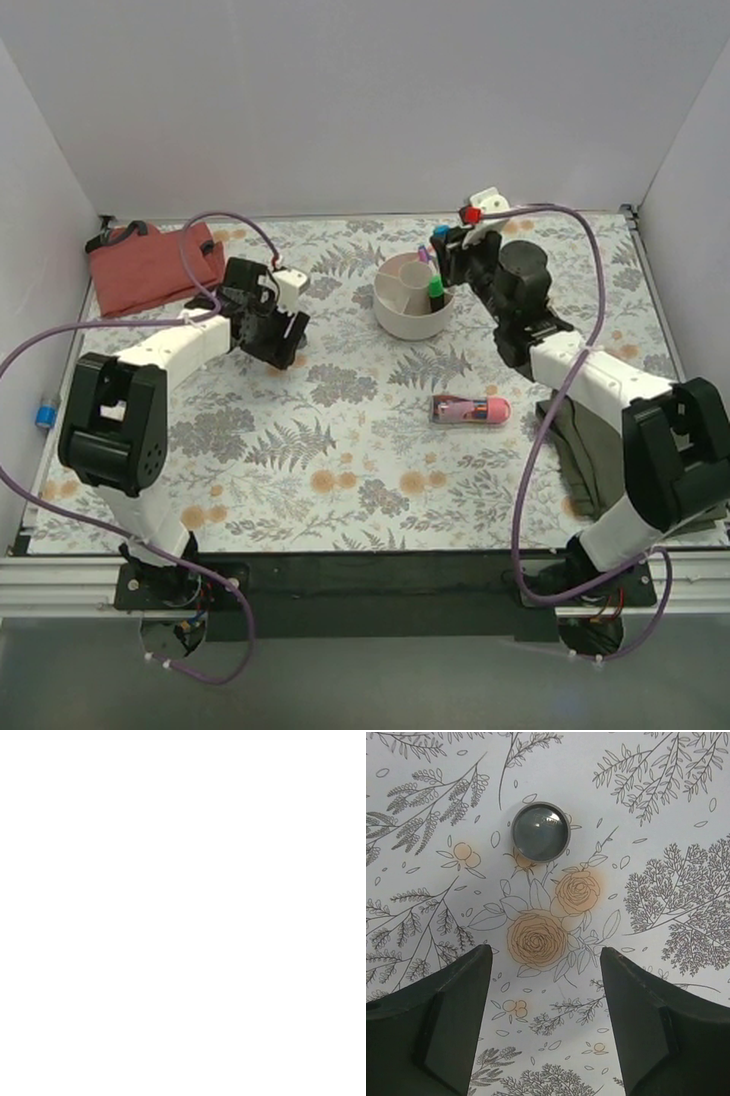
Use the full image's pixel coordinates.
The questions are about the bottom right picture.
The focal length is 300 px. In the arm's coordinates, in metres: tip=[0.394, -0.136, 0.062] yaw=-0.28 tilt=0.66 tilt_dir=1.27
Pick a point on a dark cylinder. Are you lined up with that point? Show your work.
Dark cylinder: pixel (539, 831)
Going straight down, the gripper lands at: (545, 929)
Gap right in the picture ≈ -0.003 m
Gap up in the picture ≈ 0.060 m
Picture right, in the arm's axes = (cos(yaw), sin(yaw)) = (cos(-0.28), sin(-0.28)) = (0.961, -0.276)
Picture up, in the arm's axes = (-sin(yaw), cos(yaw)) = (0.276, 0.961)
Move = gap right × picture right + gap up × picture up = -0.003 × (0.961, -0.276) + 0.060 × (0.276, 0.961) = (0.014, 0.058) m
Goal = tip + move = (0.394, -0.136) + (0.014, 0.058) = (0.408, -0.078) m
Length of the move = √(0.014² + 0.058²) = 0.060 m
Lined up (within 0.02 m)? 0.060 ≥ 0.02, so no
